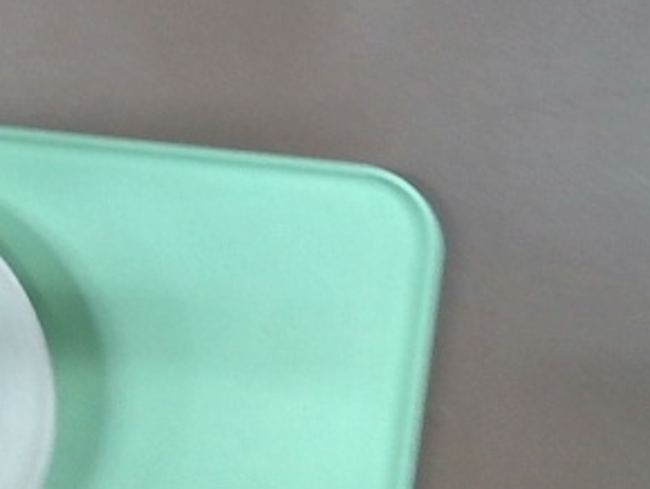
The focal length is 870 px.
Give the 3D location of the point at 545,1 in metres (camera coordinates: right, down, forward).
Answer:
(0.090, -0.101, 0.367)

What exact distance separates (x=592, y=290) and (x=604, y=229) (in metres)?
0.026

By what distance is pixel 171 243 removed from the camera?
382mm

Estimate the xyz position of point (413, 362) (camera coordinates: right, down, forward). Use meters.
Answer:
(0.037, 0.050, 0.385)

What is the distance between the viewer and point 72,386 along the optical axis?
1.285ft

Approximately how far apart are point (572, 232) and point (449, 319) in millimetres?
63

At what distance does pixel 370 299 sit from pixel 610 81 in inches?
5.27

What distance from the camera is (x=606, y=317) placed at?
1.259 ft

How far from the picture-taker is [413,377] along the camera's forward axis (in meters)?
0.385

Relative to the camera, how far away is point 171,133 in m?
0.378

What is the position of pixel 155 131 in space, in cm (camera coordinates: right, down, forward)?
(-7.5, -5.0, 37.8)

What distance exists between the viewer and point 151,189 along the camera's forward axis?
0.379 m

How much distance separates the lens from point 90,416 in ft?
1.290

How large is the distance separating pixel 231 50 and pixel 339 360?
0.143 m

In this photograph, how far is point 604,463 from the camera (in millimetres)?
392

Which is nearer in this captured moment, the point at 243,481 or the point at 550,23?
the point at 550,23

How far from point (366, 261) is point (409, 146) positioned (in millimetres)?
52

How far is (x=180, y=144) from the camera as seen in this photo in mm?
378

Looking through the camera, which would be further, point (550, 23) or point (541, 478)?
point (541, 478)

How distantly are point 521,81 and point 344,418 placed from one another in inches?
6.41
